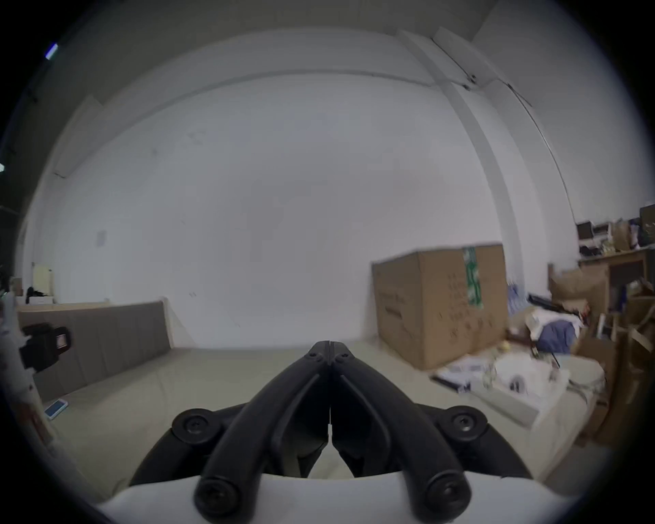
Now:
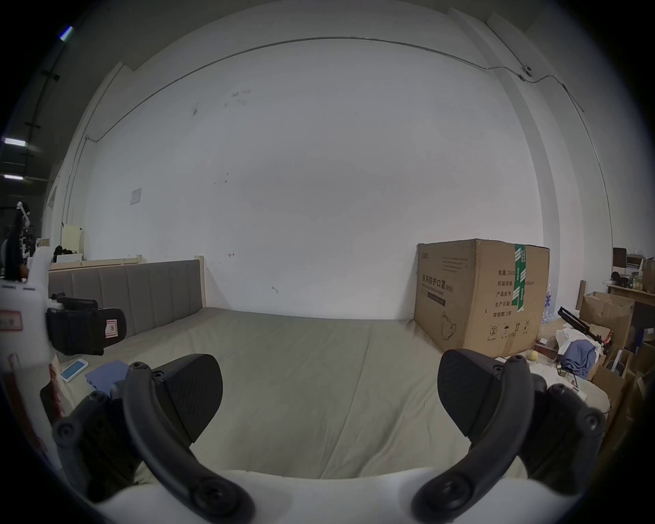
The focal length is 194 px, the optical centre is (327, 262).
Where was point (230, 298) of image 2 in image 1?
[195, 336]
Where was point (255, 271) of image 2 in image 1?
[216, 308]
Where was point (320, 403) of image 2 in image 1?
hidden
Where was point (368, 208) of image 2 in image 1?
[318, 235]
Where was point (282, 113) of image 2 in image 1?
[232, 150]
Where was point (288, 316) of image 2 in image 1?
[253, 349]
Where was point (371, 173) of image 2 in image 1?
[318, 201]
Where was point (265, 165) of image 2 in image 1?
[218, 203]
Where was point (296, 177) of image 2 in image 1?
[247, 213]
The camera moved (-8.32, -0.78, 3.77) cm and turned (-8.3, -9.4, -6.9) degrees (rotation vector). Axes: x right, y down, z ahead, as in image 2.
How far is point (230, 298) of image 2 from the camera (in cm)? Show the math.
Same point in image 1: (195, 336)
Lens distortion: too large to triangulate
Depth ≈ 127.0 cm
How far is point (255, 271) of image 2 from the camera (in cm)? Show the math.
Same point in image 1: (216, 308)
Lens distortion: too large to triangulate
Depth ≈ 124.6 cm
